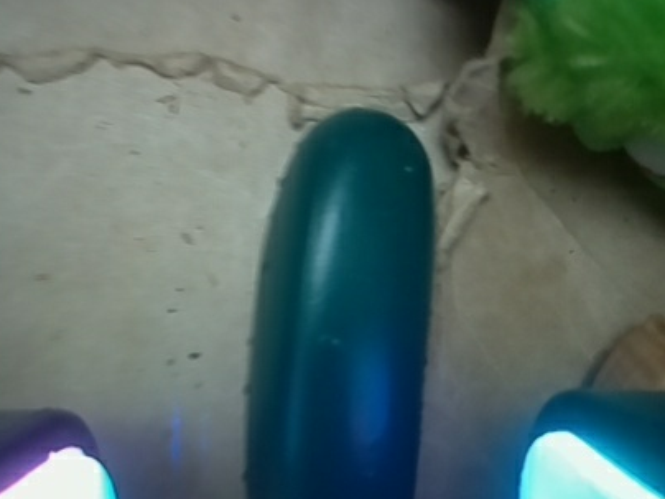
Input: Any plastic pickle in view? Answer yes or no.
Output: yes
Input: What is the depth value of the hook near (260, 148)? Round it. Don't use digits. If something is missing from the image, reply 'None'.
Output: None
Input: Locate a fuzzy lime-green toy with one point. If something is missing from the image, reply 'None'.
Output: (664, 9)
